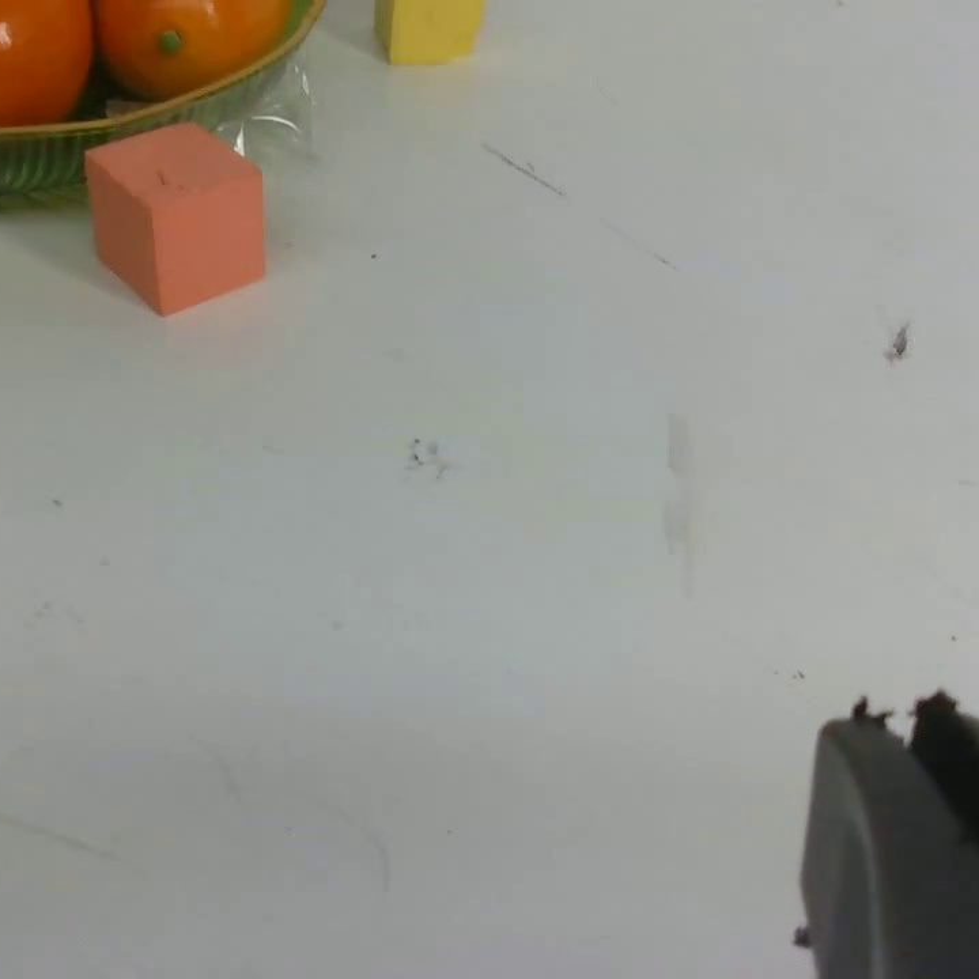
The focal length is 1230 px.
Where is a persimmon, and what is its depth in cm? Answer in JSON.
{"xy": [172, 42], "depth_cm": 37.5}
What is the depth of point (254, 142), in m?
0.420
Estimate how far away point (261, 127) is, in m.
0.425
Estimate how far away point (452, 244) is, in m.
0.386
